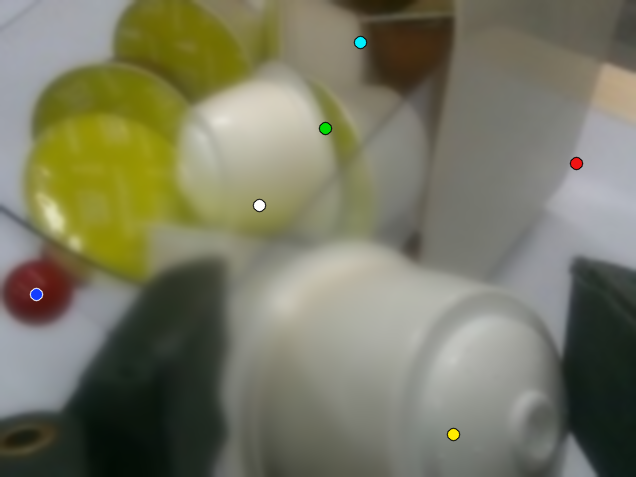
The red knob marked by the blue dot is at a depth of 18 cm.
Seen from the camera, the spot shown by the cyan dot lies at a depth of 22 cm.
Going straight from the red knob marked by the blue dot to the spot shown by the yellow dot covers 13 cm.
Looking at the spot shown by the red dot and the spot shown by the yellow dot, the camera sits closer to the spot shown by the yellow dot.
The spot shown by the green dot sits 19 cm from the camera.
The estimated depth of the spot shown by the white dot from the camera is 18 cm.
